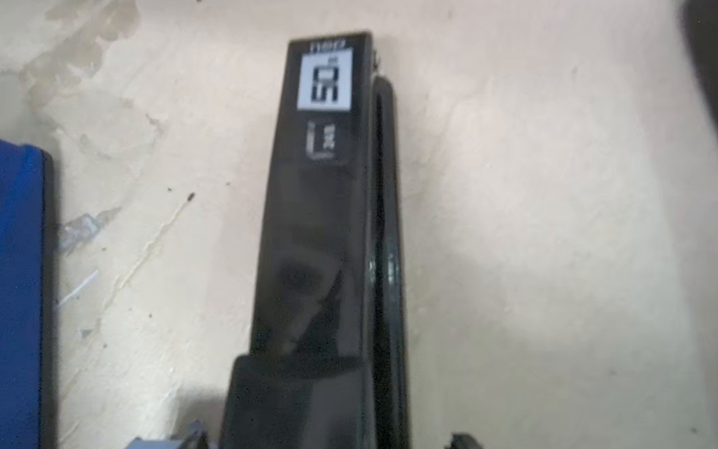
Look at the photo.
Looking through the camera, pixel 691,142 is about 5 inches away.
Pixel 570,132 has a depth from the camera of 5 inches.
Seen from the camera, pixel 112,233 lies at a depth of 6 inches.
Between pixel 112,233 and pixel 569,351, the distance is 6 inches.
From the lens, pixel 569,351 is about 5 inches away.
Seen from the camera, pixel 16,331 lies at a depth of 5 inches.
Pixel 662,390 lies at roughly 5 inches from the camera.
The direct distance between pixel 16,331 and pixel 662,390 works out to 7 inches.
